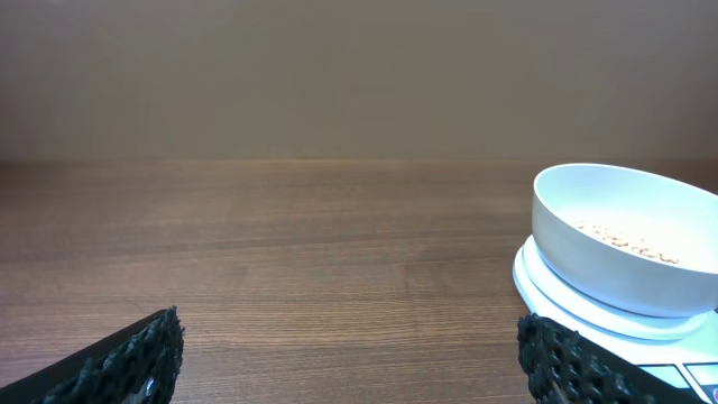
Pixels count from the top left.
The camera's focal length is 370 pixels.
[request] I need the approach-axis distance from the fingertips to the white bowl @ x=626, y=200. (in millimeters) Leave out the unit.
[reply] 256
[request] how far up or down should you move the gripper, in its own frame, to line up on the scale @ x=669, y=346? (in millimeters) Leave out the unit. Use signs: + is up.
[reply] -147
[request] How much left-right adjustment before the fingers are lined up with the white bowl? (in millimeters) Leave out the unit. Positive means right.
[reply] 268
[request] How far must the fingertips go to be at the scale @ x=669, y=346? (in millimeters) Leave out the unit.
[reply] 306
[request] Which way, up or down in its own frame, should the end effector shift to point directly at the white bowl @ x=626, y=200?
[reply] down
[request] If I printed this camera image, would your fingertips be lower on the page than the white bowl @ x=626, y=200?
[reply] yes
